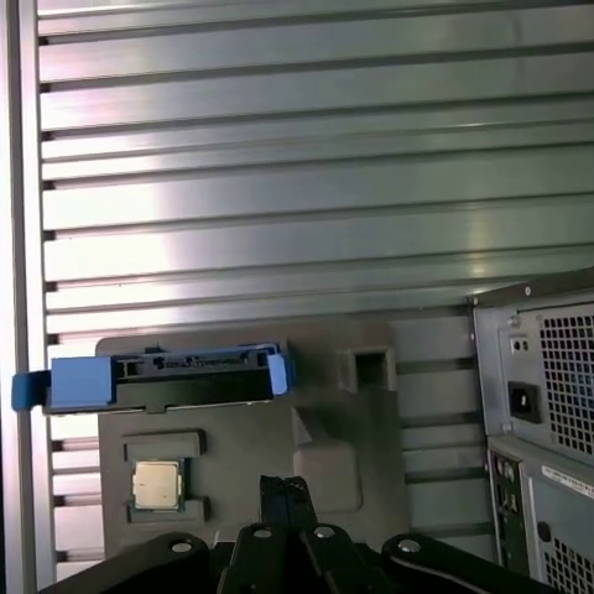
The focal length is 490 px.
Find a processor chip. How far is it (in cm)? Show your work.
Position in the image: (155, 479)
Edge pixels: (133, 485), (181, 485)
Apparent size = 181 − 133 = 48 px
Real size ≈ 3.3 cm
Depth = focal length × real size ÷ apparent size = 490 × 3.3 ÷ 48 = 33.7 cm
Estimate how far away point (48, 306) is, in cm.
37.0
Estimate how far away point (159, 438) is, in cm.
34.5
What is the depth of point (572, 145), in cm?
37.4
